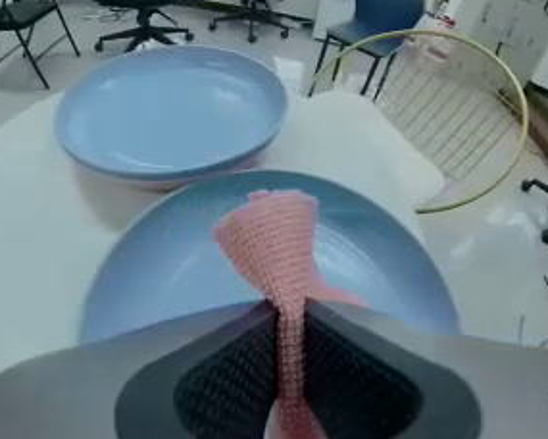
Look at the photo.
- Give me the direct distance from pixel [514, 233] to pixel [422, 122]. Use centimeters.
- around 92.9 centimeters
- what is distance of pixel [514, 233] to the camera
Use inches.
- around 47.0 inches
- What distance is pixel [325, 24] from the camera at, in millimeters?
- around 1989 millimeters
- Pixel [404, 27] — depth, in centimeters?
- around 127.4 centimeters
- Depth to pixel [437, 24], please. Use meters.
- around 1.914 meters
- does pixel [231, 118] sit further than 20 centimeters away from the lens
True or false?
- true
